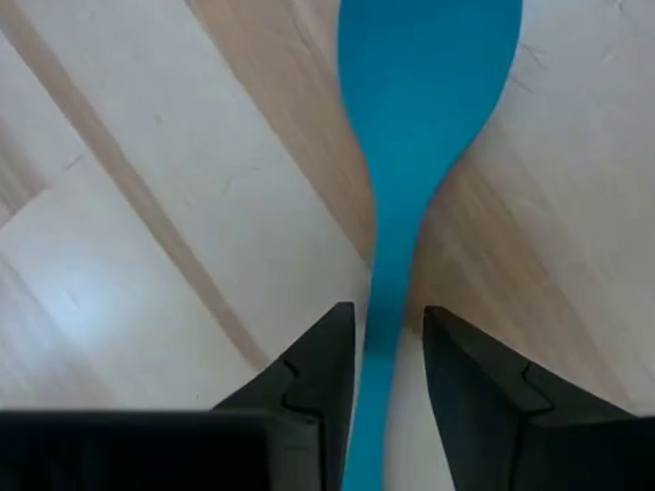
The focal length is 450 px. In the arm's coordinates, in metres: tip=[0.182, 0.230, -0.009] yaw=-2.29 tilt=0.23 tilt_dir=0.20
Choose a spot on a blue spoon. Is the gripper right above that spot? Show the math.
Blue spoon: at (425, 94)
Going straight down, the gripper lands at: (393, 324)
Error right in the image: about 0.006 m
Error up in the image: about 0.053 m
Image right, in the arm's axes = (cos(yaw), sin(yaw)) = (cos(-2.29), sin(-2.29)) = (-0.659, -0.752)
Image up, in the arm's axes = (-sin(yaw), cos(yaw)) = (0.752, -0.659)
Move = error right * image right + error up * image up = 0.006 * (-0.659, -0.752) + 0.053 * (0.752, -0.659) = (0.036, -0.039) m
Target = tip + move = (0.182, 0.230) + (0.036, -0.039) = (0.218, 0.191) m
Length of the move = sqrt(0.036^2 + (-0.039)^2) = 0.053 m
Lined up (within 0.02 m)? 0.053 >= 0.02, so no
